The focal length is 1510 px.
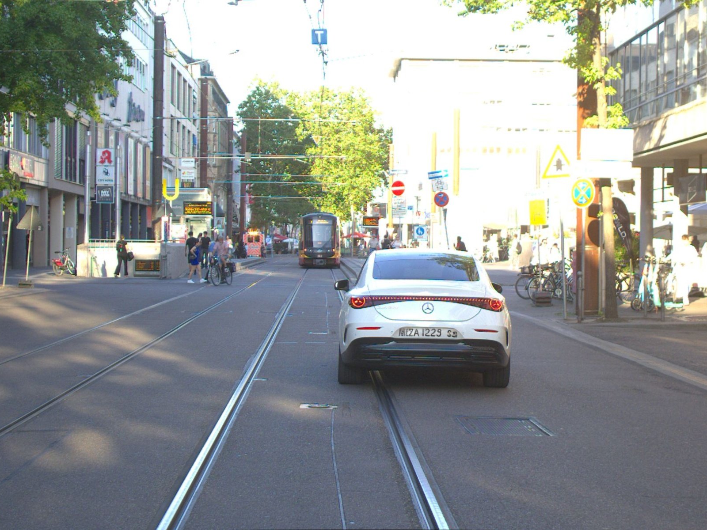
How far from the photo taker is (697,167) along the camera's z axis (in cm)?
4189

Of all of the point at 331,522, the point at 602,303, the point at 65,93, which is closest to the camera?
the point at 331,522

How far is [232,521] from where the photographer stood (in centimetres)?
821

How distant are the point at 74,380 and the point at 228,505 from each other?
807 cm

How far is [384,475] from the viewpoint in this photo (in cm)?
999

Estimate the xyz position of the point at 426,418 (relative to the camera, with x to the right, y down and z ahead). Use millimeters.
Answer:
(646, 1344, 13393)

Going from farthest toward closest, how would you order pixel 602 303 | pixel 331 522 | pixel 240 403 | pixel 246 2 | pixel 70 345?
pixel 602 303
pixel 246 2
pixel 70 345
pixel 240 403
pixel 331 522

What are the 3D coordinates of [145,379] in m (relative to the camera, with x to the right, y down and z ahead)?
(-2.31, 1.25, 16.76)

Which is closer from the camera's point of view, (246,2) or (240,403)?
(240,403)

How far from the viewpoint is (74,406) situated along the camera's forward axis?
14.1m

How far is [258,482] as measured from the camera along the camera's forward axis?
9.60 meters

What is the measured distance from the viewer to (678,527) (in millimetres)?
8430

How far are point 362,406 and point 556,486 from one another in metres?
4.67

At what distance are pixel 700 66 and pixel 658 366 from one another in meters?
17.9

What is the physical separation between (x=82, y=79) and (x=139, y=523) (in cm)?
3231

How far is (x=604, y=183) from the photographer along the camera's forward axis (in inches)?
1181

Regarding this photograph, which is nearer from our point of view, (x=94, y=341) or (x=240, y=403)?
(x=240, y=403)

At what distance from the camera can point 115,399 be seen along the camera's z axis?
14.6 m

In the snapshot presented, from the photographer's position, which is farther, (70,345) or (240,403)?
(70,345)

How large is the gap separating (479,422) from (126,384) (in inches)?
176

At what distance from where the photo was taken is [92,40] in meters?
41.9

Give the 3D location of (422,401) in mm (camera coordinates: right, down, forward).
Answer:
(673, 1325, 14809)

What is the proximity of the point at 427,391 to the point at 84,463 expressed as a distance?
6035 millimetres
